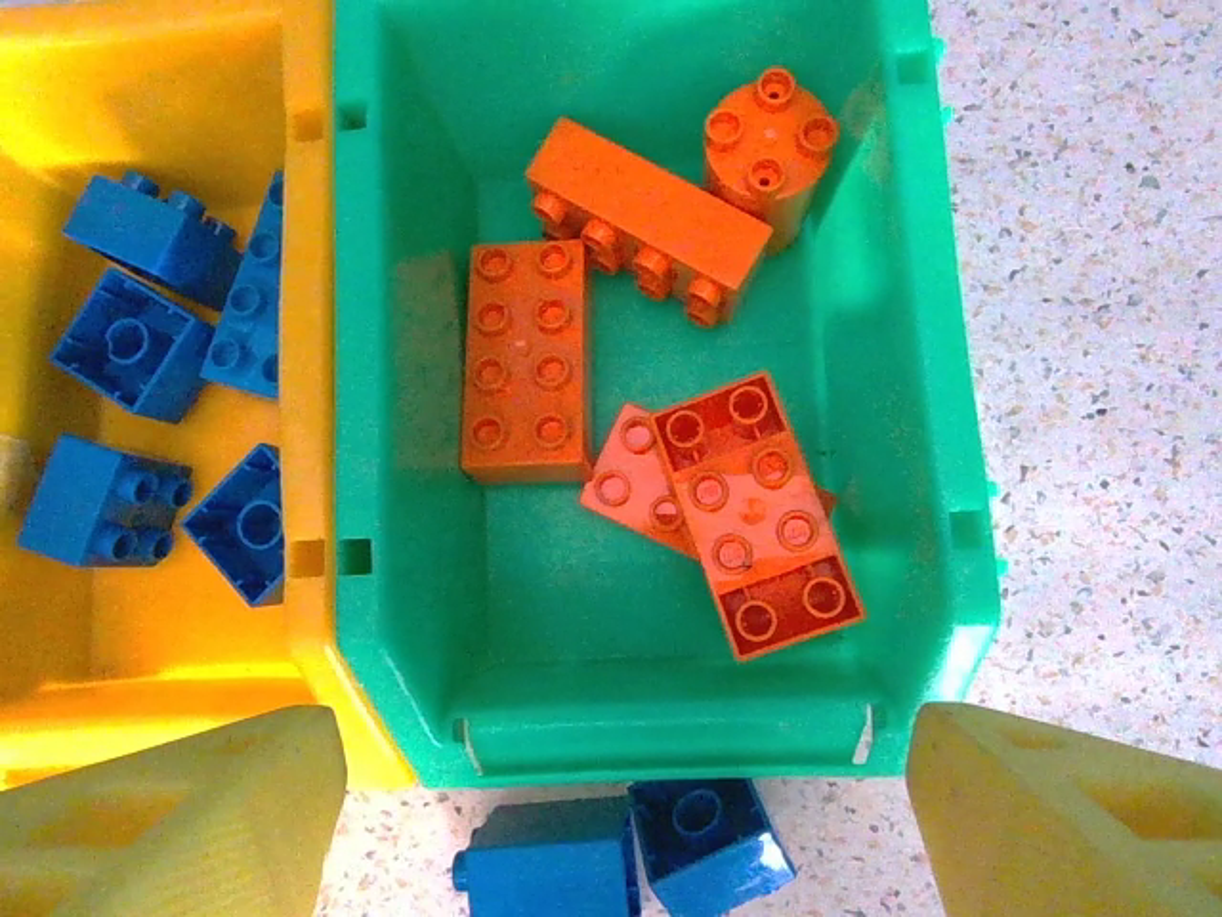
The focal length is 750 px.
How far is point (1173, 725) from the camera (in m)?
0.20
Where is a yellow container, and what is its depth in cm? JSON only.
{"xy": [205, 96], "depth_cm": 17.9}
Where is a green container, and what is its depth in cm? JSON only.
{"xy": [527, 640], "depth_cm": 21.0}
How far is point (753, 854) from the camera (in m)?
0.17
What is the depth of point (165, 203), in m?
0.20
